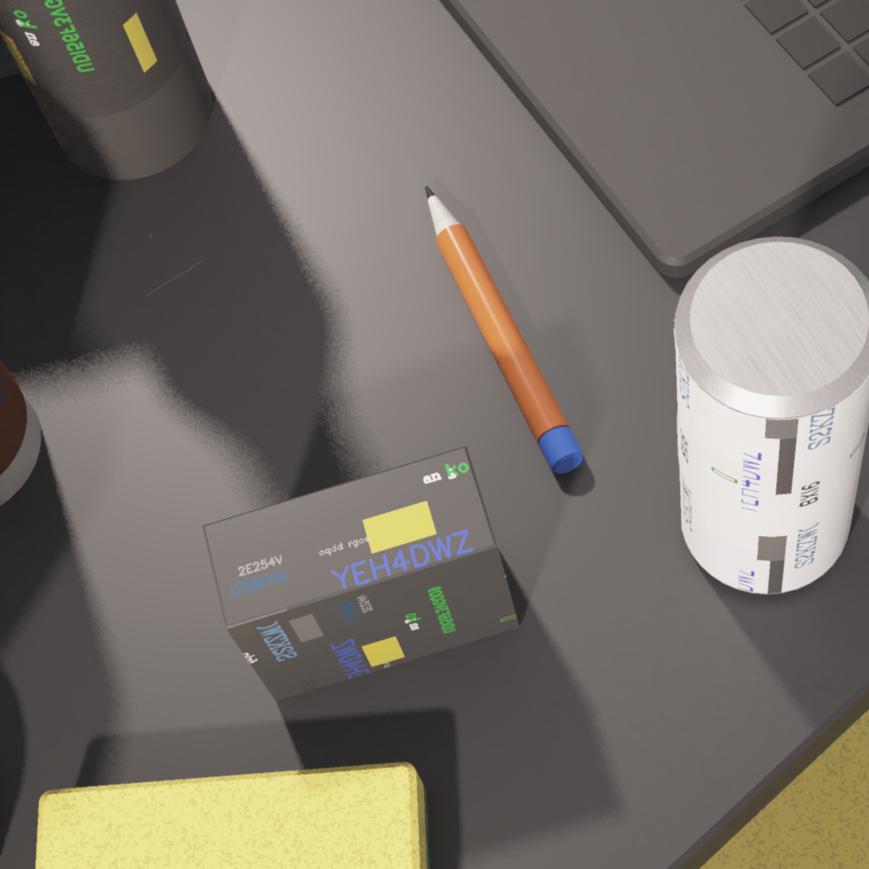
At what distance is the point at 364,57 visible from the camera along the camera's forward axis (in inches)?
27.47

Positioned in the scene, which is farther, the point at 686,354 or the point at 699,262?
the point at 699,262

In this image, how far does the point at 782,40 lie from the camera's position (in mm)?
661

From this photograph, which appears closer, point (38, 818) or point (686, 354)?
point (686, 354)

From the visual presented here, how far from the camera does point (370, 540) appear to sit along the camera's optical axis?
1.762 feet

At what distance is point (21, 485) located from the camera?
63.8cm

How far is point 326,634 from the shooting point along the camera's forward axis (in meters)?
0.556

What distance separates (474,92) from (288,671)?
0.234 metres

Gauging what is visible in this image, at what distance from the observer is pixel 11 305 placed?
0.671 m

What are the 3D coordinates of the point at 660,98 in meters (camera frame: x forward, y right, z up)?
(0.658, 0.080, 0.118)

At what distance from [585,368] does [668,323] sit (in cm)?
3.3

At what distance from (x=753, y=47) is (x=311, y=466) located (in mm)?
216

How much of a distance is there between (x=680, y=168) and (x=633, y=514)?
0.412ft

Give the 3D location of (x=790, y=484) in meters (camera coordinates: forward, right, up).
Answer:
(0.508, 0.096, -0.014)

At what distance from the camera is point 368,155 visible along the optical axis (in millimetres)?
679

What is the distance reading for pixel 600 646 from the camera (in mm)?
587

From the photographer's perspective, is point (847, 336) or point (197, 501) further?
point (197, 501)
